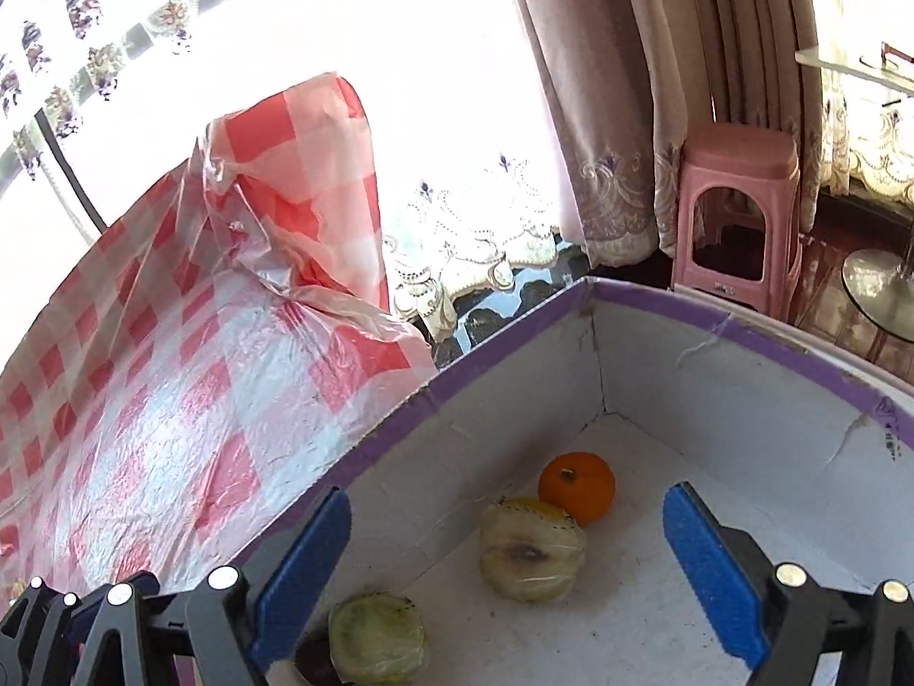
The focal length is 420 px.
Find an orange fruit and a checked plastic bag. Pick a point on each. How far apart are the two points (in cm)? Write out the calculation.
Orange fruit: at (579, 483), depth ≈ 22.6 cm
Checked plastic bag: at (220, 348), depth ≈ 30.2 cm
Gap in the image plane ≈ 30.0 cm
Depth gap = 30.2 - 22.6 = 7.6 cm
Total distance = √(gap in the image plane² + depth gap²) = √(30.0² + 7.6²) = 30.9 cm
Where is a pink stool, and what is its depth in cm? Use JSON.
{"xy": [754, 160], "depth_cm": 71.0}
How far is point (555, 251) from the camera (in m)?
1.171
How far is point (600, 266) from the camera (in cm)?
117.2
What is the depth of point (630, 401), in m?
0.263
